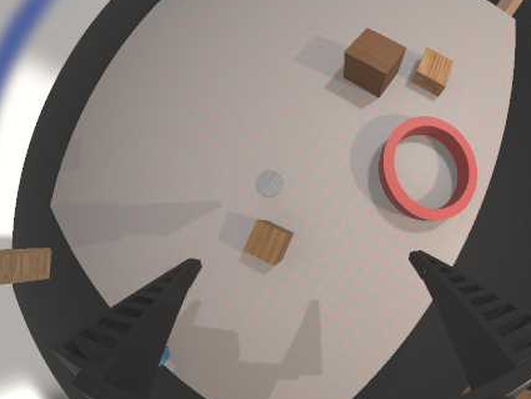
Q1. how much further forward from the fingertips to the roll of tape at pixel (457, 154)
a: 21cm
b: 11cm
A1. b: 11cm

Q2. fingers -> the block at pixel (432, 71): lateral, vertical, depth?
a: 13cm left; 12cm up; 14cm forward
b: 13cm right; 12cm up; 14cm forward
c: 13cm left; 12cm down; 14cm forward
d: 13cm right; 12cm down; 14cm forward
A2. b: 13cm right; 12cm up; 14cm forward

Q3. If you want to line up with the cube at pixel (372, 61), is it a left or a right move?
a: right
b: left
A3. a: right

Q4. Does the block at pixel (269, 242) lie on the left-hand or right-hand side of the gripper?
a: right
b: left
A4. b: left

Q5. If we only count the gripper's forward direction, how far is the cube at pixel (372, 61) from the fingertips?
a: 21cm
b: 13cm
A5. b: 13cm

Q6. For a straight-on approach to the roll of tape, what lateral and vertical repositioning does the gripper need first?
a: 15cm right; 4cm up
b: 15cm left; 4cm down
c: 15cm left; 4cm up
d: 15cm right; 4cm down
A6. a: 15cm right; 4cm up

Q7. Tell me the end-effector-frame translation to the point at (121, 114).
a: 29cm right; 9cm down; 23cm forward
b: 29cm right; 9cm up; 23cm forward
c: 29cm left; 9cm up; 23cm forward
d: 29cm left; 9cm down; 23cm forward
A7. c: 29cm left; 9cm up; 23cm forward

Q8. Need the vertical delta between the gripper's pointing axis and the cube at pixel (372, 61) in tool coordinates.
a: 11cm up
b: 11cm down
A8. a: 11cm up

